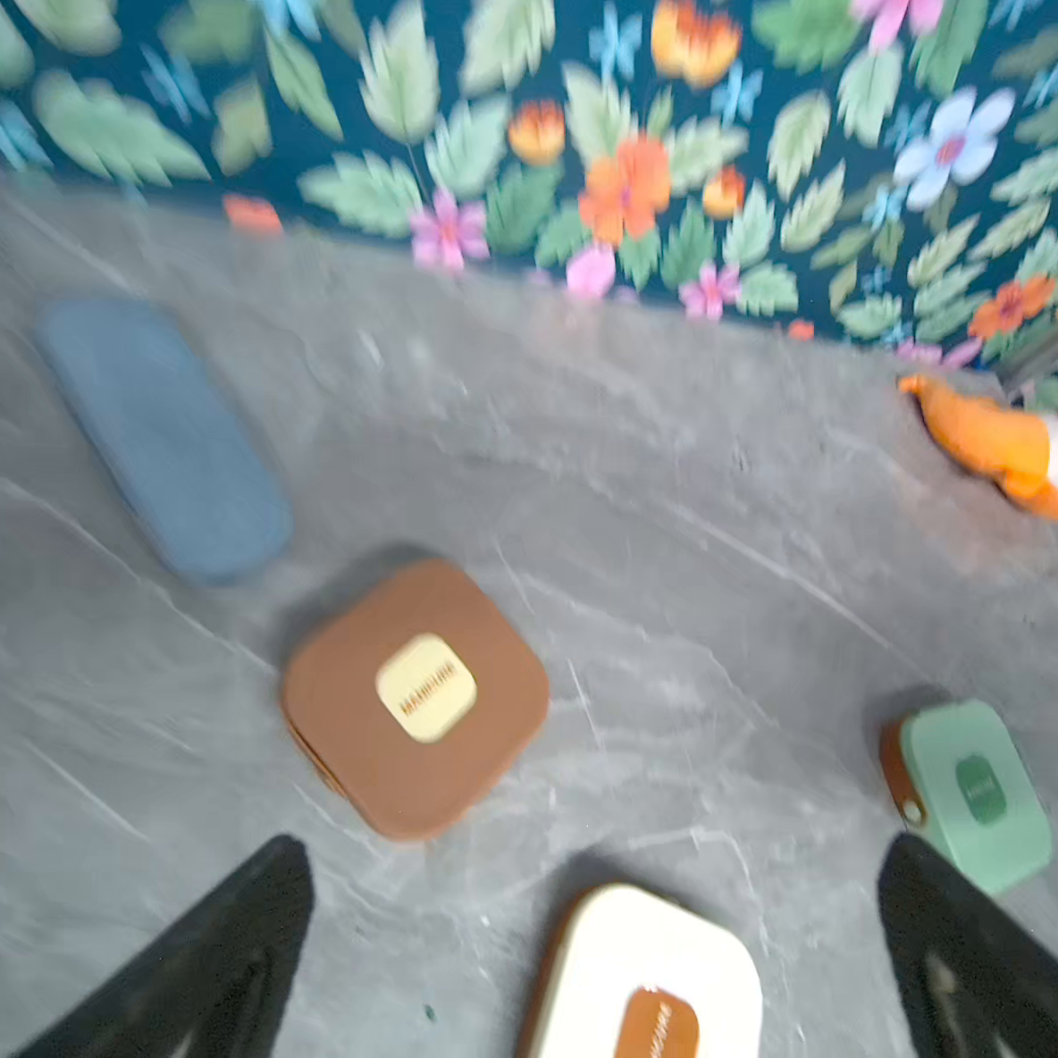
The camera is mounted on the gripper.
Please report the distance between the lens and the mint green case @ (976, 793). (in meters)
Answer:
0.41 m.
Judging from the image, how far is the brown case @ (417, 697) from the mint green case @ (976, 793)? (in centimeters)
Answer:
38 cm
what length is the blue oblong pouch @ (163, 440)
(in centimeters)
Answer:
Approximately 16 cm.
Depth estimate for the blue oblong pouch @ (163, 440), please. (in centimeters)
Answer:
It's about 29 cm away.
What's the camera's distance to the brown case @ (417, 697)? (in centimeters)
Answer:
It's 29 cm away.
